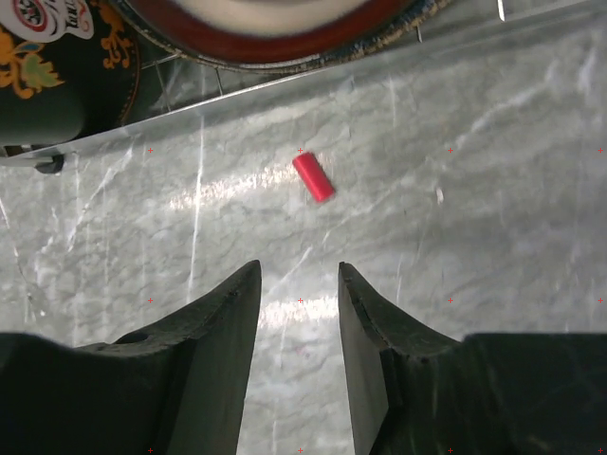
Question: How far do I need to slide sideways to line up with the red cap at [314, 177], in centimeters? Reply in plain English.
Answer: 0.7cm right, more or less.

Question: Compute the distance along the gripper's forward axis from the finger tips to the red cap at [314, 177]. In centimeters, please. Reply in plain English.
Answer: Estimated 8.3cm.

